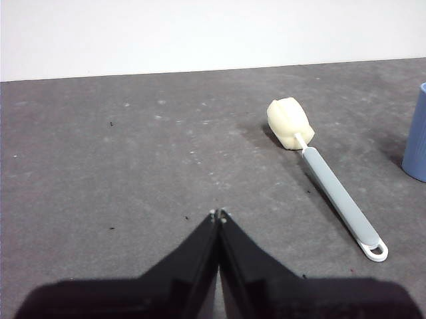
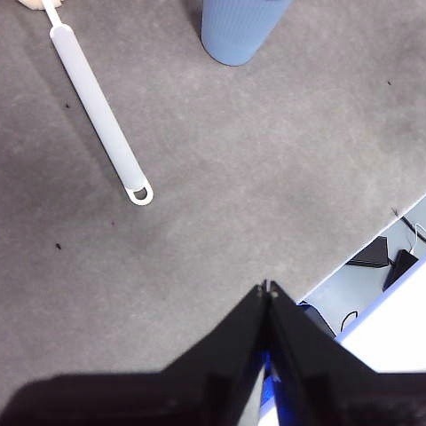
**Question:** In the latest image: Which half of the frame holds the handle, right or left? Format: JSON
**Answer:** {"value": "left"}

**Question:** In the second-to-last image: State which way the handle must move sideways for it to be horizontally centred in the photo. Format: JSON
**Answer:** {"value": "left"}

